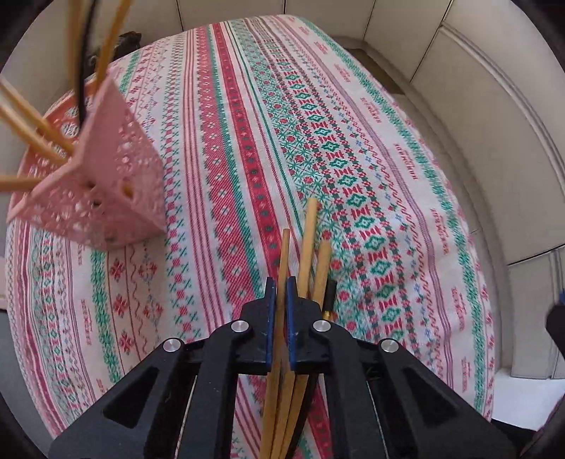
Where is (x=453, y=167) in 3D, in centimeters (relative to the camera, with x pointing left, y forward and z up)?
(-60.9, 57.1, 22.4)

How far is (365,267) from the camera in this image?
0.450 feet

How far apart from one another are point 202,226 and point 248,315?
0.265 ft

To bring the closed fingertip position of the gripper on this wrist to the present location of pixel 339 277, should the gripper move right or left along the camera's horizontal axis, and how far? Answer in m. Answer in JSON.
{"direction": "right", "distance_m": 0.037}

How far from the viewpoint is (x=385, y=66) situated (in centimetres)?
68.2

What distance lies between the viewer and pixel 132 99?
180 mm

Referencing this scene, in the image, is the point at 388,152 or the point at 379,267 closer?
the point at 379,267

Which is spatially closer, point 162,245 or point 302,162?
point 162,245

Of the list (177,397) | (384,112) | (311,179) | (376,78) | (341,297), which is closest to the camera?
(177,397)

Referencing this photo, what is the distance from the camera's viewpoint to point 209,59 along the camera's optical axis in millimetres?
206

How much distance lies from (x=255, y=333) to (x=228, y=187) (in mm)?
108

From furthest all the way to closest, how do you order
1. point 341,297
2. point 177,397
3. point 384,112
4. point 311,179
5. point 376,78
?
1. point 376,78
2. point 384,112
3. point 311,179
4. point 341,297
5. point 177,397

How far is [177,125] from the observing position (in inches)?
6.69

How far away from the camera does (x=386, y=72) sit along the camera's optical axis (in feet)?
2.327

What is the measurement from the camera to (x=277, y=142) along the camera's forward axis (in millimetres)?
168

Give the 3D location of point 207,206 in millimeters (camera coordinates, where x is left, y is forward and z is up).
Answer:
(53, 148, 17)

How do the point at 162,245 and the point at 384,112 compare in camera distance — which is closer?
the point at 162,245

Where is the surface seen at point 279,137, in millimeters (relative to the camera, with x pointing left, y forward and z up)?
(2, 170, 77)

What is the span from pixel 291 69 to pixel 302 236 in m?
0.202

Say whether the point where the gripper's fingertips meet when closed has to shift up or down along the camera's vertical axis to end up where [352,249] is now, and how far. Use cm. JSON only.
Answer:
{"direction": "up", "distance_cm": 2.3}

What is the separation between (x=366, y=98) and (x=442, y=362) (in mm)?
267

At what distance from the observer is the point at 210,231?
0.467 feet

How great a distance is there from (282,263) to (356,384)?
8.9cm

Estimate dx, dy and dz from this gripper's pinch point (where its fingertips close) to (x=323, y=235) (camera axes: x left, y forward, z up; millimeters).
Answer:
(-28, 13, 32)

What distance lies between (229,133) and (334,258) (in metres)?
0.132

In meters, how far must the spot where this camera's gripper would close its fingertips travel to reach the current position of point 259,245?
0.031

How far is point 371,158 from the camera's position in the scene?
16.7 centimetres
